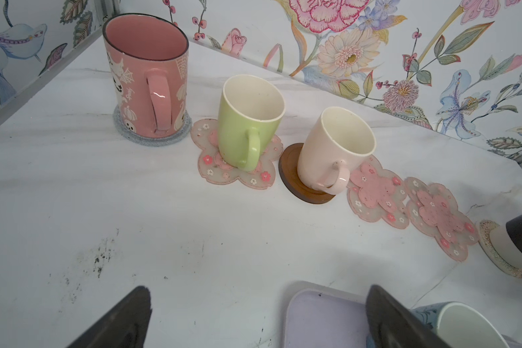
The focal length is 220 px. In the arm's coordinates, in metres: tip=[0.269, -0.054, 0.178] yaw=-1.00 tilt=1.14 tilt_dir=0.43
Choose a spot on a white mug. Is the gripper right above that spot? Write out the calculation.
White mug: at (327, 143)
Going straight down, the gripper lands at: (208, 333)
Gap right in the picture ~ 0.113 m
Gap up in the picture ~ 0.177 m
Picture right, in the arm's axes = (cos(yaw), sin(yaw)) = (cos(-1.00), sin(-1.00)) = (0.540, -0.841)
Picture up, in the arm's axes = (-sin(yaw), cos(yaw)) = (0.841, 0.540)
Move = gap right * picture right + gap up * picture up = 0.113 * (0.540, -0.841) + 0.177 * (0.841, 0.540) = (0.210, 0.001) m
New position = tip + move = (0.269, -0.054) + (0.210, 0.001) = (0.479, -0.053) m
Length of the move = sqrt(0.210**2 + 0.001**2) = 0.210 m
Lined up (within 0.02 m)? 0.210 >= 0.02, so no
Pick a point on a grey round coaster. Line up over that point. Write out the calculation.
Grey round coaster: at (136, 138)
Going straight down, the gripper lands at: (208, 333)
Gap right in the picture ~ -0.126 m
Gap up in the picture ~ 0.211 m
Picture right, in the arm's axes = (cos(yaw), sin(yaw)) = (cos(-1.00), sin(-1.00)) = (0.540, -0.841)
Picture up, in the arm's axes = (-sin(yaw), cos(yaw)) = (0.841, 0.540)
Move = gap right * picture right + gap up * picture up = -0.126 * (0.540, -0.841) + 0.211 * (0.841, 0.540) = (0.109, 0.220) m
New position = tip + move = (0.269, -0.054) + (0.109, 0.220) = (0.378, 0.166) m
Length of the move = sqrt(0.109**2 + 0.220**2) = 0.246 m
Lined up before moving (within 0.02 m)? 0.246 >= 0.02, so no
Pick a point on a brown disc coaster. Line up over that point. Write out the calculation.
Brown disc coaster: at (313, 196)
Going straight down, the gripper lands at: (208, 333)
Gap right in the picture ~ 0.141 m
Gap up in the picture ~ 0.165 m
Picture right, in the arm's axes = (cos(yaw), sin(yaw)) = (cos(-1.00), sin(-1.00)) = (0.540, -0.841)
Picture up, in the arm's axes = (-sin(yaw), cos(yaw)) = (0.841, 0.540)
Move = gap right * picture right + gap up * picture up = 0.141 * (0.540, -0.841) + 0.165 * (0.841, 0.540) = (0.215, -0.029) m
New position = tip + move = (0.269, -0.054) + (0.215, -0.029) = (0.484, -0.083) m
Length of the move = sqrt(0.215**2 + (-0.029)**2) = 0.217 m
Lined up before moving (within 0.02 m)? 0.217 >= 0.02, so no
